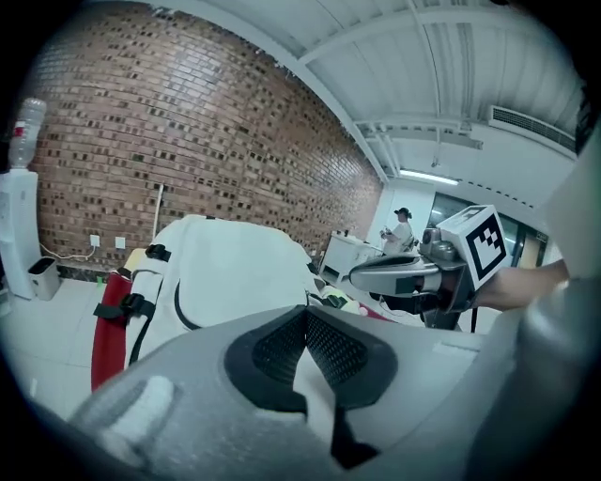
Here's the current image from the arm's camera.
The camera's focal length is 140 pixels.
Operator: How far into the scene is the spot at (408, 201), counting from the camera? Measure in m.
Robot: Approximately 3.03 meters.
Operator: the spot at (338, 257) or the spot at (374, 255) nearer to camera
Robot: The spot at (338, 257).
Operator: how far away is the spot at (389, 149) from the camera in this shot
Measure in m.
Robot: Approximately 2.11 meters.
